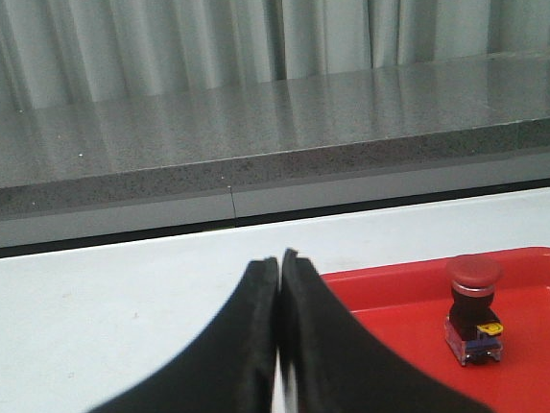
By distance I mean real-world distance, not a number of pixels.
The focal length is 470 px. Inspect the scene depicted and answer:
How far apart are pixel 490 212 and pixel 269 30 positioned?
29.72 inches

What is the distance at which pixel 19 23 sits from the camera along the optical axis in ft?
3.55

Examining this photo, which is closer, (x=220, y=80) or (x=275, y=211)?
(x=275, y=211)

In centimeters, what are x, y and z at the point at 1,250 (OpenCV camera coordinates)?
(-37.1, 5.9, 65.1)

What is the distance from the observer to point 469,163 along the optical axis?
2.037 ft

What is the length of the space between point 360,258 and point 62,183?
0.39m

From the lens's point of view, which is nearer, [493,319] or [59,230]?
[493,319]

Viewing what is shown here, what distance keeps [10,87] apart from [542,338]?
124.1 centimetres

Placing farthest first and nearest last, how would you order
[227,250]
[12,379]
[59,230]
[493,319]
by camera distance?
1. [59,230]
2. [227,250]
3. [12,379]
4. [493,319]

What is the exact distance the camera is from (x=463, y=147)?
23.98 inches

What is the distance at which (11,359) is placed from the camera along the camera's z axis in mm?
446

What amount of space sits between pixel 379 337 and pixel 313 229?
0.23 m

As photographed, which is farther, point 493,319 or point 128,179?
point 128,179

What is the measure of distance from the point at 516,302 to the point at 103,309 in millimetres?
402

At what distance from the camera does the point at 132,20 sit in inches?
43.60

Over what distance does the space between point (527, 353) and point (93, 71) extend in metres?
1.09

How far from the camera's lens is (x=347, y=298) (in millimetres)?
438

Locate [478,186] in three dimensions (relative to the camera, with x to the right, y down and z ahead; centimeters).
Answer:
(27.6, -2.7, 63.9)

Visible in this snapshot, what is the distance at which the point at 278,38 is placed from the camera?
45.92 inches

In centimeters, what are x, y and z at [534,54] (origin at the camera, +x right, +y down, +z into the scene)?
(61.0, -35.9, 109.6)

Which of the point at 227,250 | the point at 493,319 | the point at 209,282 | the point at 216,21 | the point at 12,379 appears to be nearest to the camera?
the point at 493,319

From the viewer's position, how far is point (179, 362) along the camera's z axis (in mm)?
72

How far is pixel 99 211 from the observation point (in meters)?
0.63
